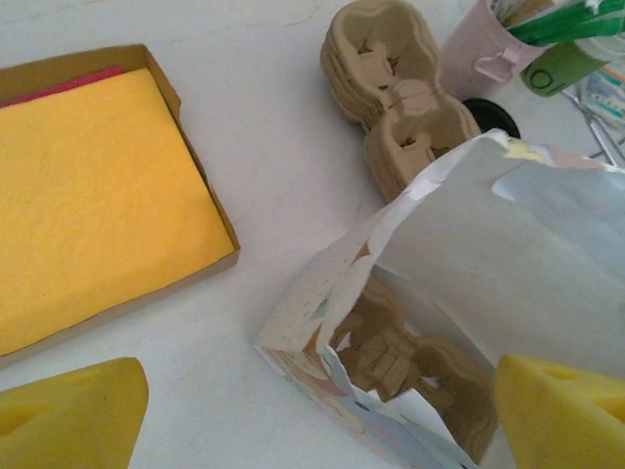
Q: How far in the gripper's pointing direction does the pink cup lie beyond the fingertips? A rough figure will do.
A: 15in
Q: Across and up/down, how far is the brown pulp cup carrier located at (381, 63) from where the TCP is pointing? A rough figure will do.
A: right 3in, up 2in
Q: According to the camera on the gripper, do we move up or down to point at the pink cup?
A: up
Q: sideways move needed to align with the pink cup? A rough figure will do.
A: right 7in
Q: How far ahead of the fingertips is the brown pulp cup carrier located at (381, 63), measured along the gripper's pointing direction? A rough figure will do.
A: 15in
